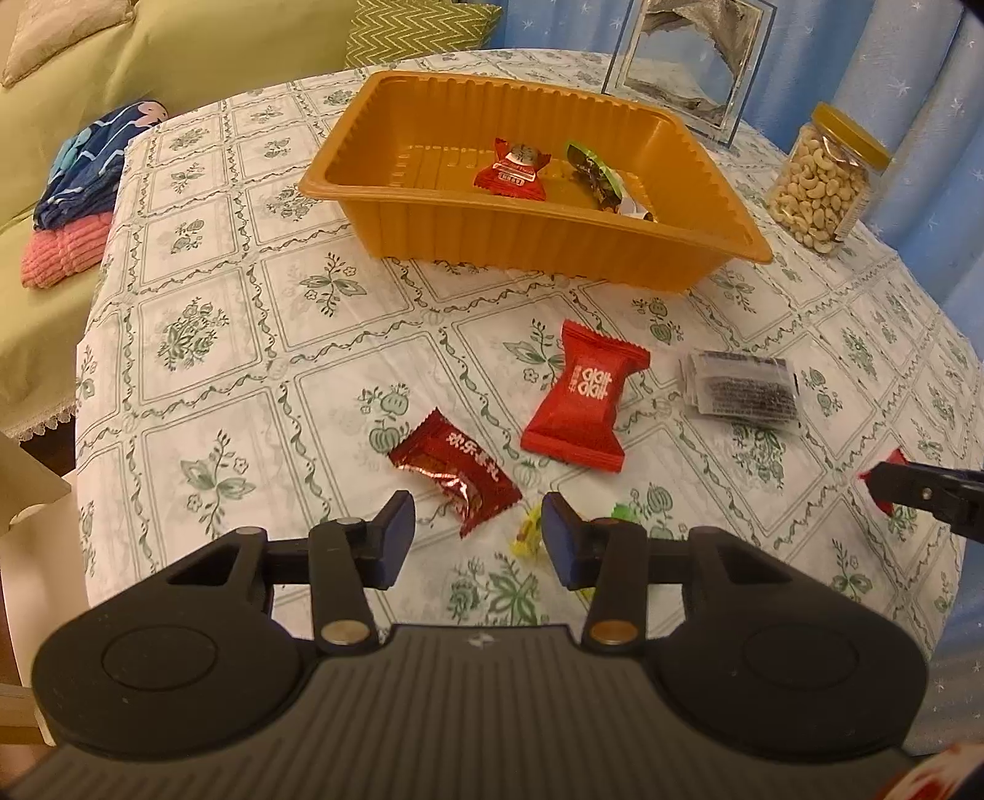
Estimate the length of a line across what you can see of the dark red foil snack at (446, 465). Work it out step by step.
Physical span ≈ 5.0 cm
Endpoints: (413, 431), (495, 516)
Apparent span = √((495 - 413)² + (516 - 431)²) = 118 px
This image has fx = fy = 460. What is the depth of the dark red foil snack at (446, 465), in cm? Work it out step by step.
Depth = focal length × physical span / apparent span = 460 × 5.0 / 118 = 19.5 cm
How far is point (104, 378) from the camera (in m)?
0.199
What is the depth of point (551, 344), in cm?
24.5
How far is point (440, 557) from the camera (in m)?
0.177
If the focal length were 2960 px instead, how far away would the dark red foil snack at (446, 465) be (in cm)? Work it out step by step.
Depth = focal length × physical span / apparent span = 2960 × 5.0 / 118 = 125.4 cm
